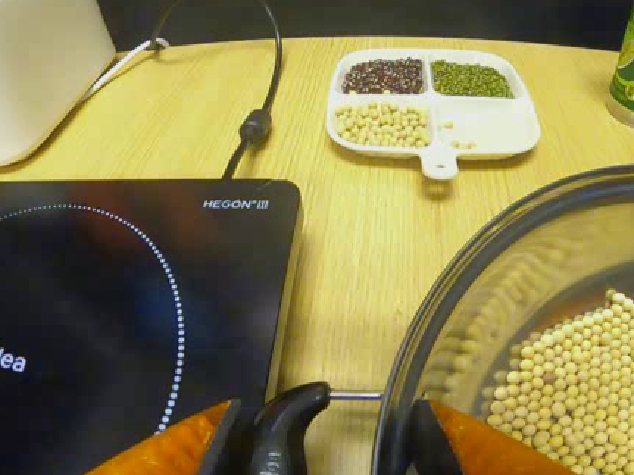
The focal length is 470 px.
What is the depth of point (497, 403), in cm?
16.9
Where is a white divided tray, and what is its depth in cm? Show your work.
Location: (433, 108)
Edges: (325, 114), (536, 114)
Span in the image = 536 - 325 = 211 px
Real span: about 15.0 cm
Depth = focal length * real span / span in the image = 470 * 15.0 / 211 = 33.4 cm
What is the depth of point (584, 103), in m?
0.330
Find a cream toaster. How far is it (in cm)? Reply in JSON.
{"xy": [0, 58], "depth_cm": 26.7}
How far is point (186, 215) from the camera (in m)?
0.213
